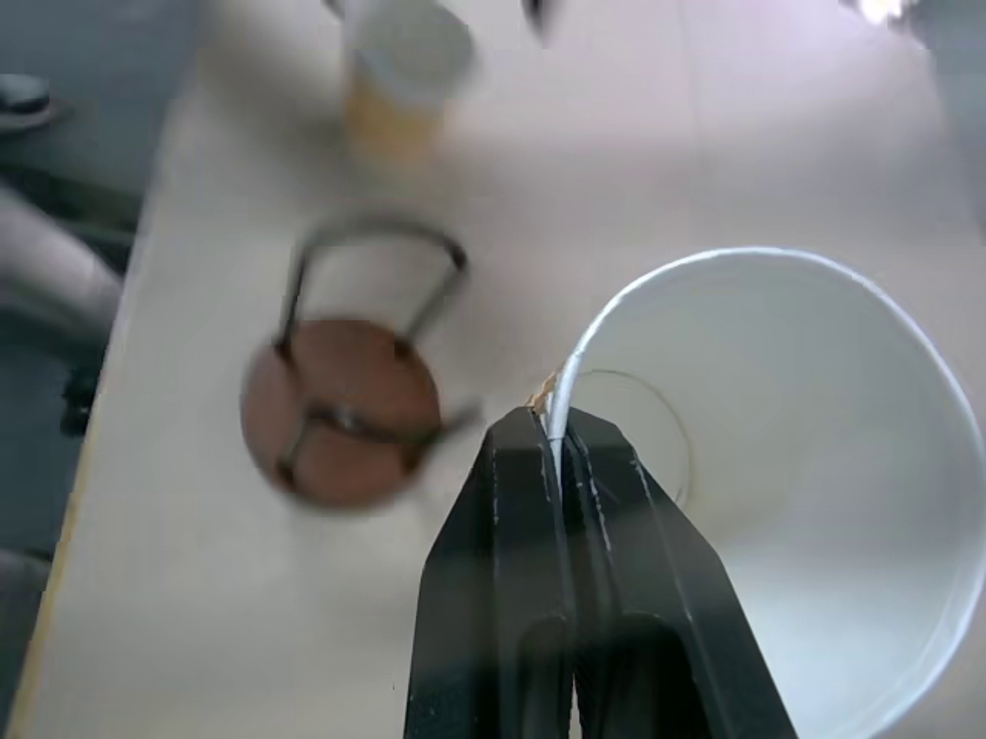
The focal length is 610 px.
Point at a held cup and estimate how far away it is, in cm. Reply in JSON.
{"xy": [769, 491], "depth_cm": 13.5}
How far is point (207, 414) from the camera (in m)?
0.30
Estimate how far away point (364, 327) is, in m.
0.33
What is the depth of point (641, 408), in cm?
15.2
